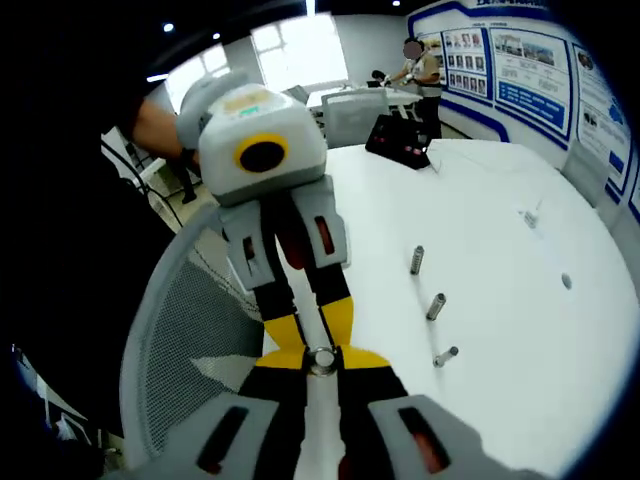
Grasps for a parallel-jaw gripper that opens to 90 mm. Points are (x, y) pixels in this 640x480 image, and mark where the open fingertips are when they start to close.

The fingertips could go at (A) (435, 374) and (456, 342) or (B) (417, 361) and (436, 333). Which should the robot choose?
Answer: A

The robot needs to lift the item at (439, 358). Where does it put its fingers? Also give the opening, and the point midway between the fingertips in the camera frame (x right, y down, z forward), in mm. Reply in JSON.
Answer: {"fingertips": [[436, 373], [453, 342]], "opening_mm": 44, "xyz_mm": [144, 129, 192]}

